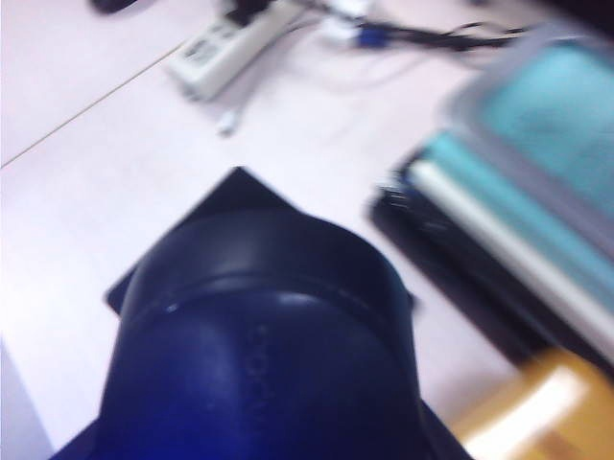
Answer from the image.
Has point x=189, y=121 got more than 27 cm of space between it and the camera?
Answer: yes
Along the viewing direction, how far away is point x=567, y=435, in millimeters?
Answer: around 194 mm
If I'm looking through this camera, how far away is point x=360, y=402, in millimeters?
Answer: around 74 mm
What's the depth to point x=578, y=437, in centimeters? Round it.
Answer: around 19 cm
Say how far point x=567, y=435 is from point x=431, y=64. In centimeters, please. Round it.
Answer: around 38 cm
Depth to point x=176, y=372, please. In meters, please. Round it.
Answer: around 0.07 m
